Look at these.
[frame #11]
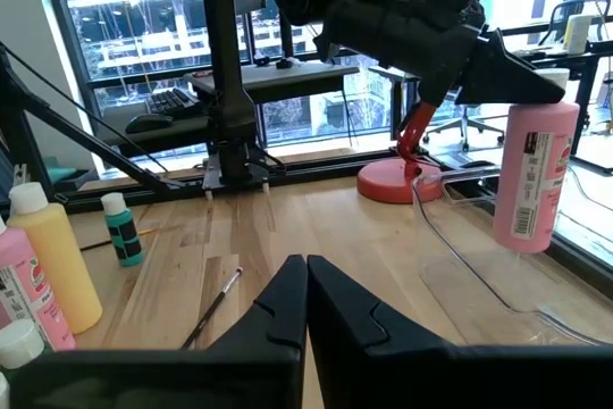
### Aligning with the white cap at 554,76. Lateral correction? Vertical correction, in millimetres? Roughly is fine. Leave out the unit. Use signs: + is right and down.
(214, -49)

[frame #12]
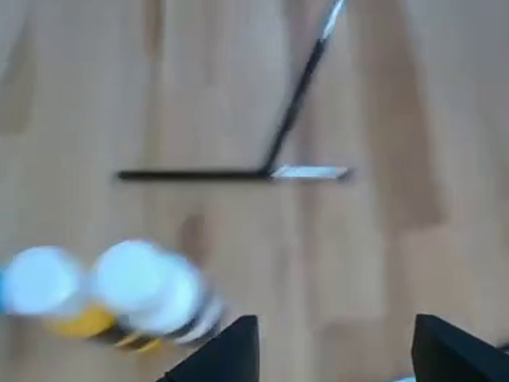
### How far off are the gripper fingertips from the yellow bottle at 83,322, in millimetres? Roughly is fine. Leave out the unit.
129

